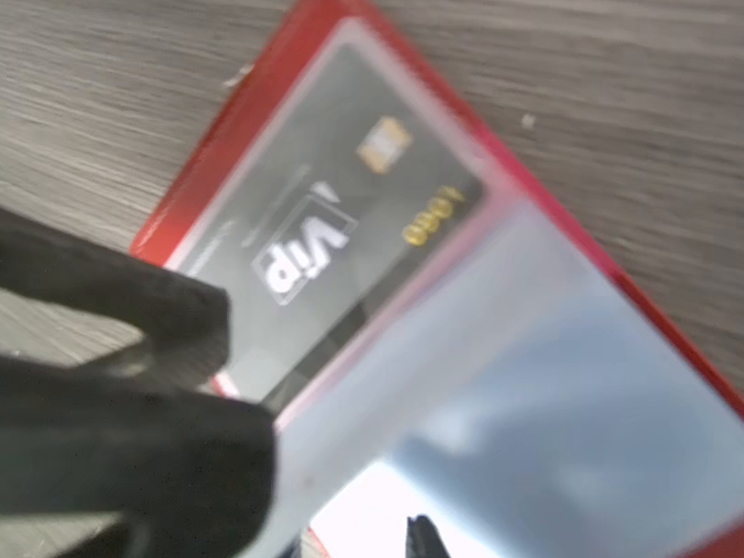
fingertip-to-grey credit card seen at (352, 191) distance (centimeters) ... 7.6
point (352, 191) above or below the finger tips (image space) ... above
